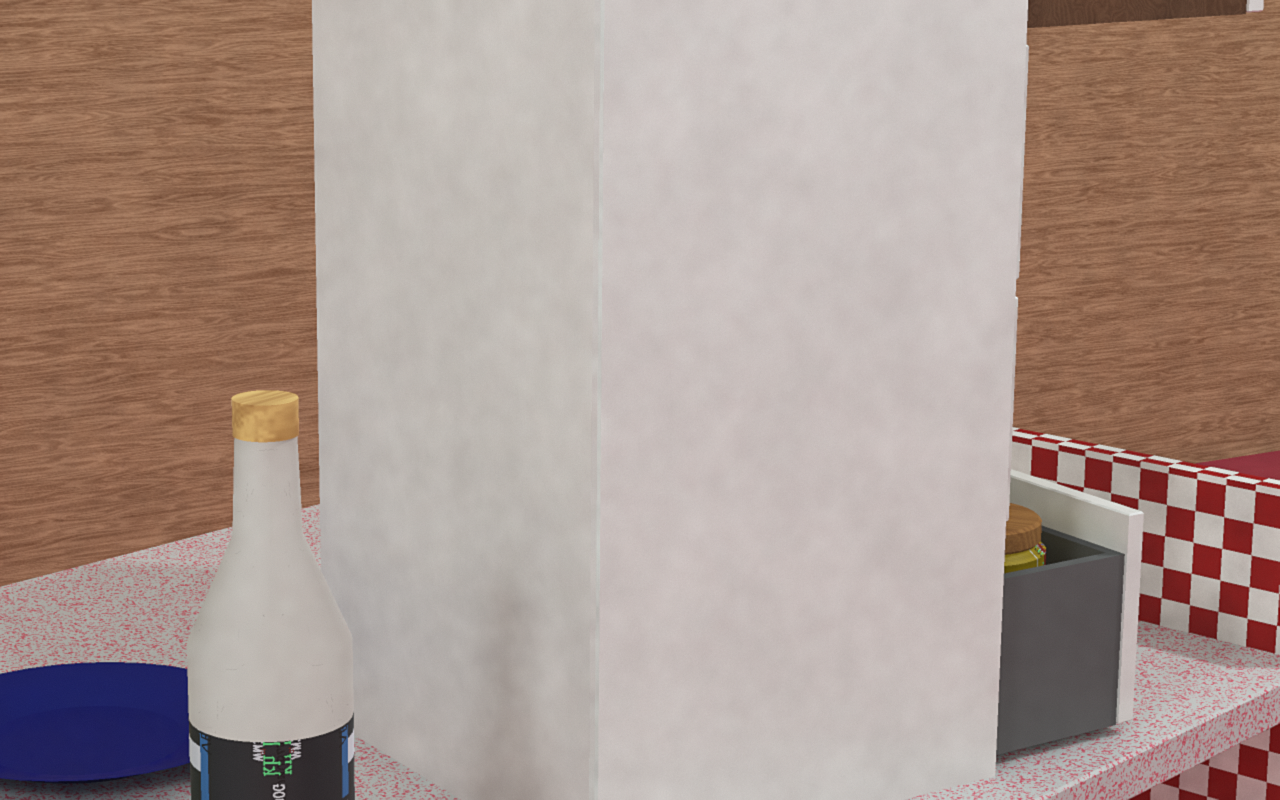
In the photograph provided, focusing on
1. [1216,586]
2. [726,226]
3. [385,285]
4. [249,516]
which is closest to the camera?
[249,516]

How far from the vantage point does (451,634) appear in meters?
1.600

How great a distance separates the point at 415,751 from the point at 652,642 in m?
0.223

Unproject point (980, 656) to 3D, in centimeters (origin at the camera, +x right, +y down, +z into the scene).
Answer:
(19.7, 14.9, 163.4)

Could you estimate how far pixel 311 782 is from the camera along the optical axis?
1286mm

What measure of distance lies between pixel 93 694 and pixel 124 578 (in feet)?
0.900

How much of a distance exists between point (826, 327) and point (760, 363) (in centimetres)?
4.6

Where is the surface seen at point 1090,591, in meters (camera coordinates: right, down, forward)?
(0.270, 0.115, 1.693)

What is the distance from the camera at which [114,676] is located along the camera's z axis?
177.6 centimetres

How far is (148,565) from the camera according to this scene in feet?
6.752

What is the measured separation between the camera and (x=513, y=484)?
152.3cm

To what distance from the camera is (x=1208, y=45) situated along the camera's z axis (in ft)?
17.024

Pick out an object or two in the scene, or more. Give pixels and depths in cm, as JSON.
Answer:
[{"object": "plate", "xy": [92, 721], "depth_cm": 172.3}]

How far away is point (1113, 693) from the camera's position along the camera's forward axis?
1.722 metres

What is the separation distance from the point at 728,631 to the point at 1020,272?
362.6cm

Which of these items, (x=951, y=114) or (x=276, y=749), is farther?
(x=951, y=114)

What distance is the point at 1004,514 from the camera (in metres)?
1.623

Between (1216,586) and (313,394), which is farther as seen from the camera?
(313,394)
